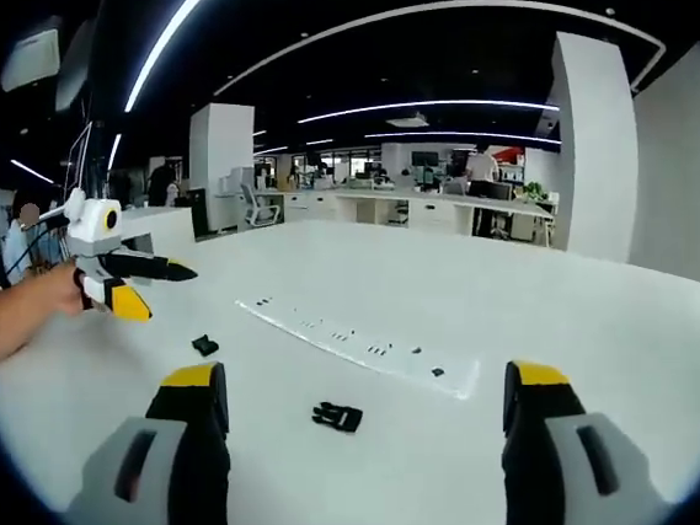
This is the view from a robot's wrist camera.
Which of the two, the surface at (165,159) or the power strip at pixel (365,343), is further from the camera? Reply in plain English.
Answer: Measured from the camera, the farther of the surface at (165,159) and the power strip at pixel (365,343) is the surface at (165,159).
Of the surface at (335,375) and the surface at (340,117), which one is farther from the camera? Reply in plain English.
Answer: When the surface at (340,117) and the surface at (335,375) are compared by camera distance, the farther is the surface at (340,117).
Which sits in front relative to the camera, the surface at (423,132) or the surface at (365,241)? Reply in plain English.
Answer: Depth-wise, of the surface at (423,132) and the surface at (365,241), the nearer is the surface at (365,241).
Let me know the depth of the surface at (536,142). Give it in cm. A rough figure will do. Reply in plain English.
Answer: The estimated depth of the surface at (536,142) from the camera is 379 centimeters.
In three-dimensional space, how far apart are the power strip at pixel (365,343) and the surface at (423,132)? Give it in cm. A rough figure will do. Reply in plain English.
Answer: The Euclidean distance from the power strip at pixel (365,343) to the surface at (423,132) measures 498 centimeters.
